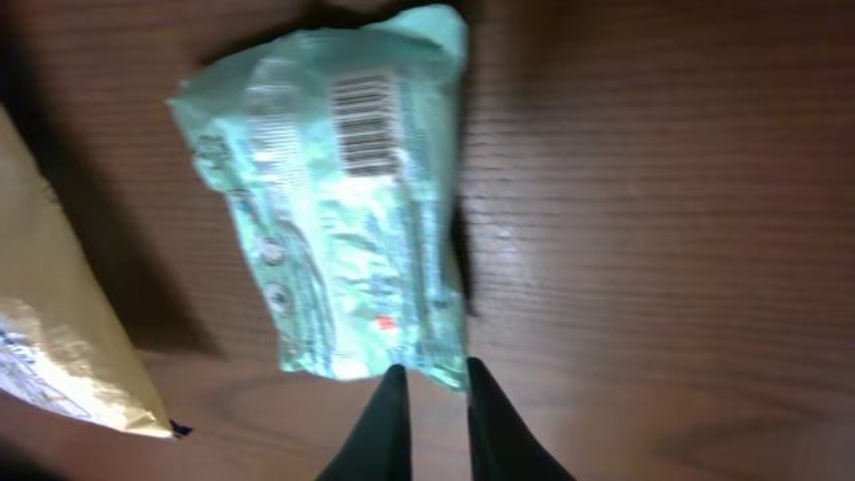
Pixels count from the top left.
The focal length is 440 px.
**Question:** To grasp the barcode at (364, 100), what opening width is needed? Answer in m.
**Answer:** approximately 0.014 meters

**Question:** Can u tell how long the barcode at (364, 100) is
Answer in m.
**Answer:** approximately 0.023 meters

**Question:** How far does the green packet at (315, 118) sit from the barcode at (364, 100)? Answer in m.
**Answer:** approximately 0.012 meters

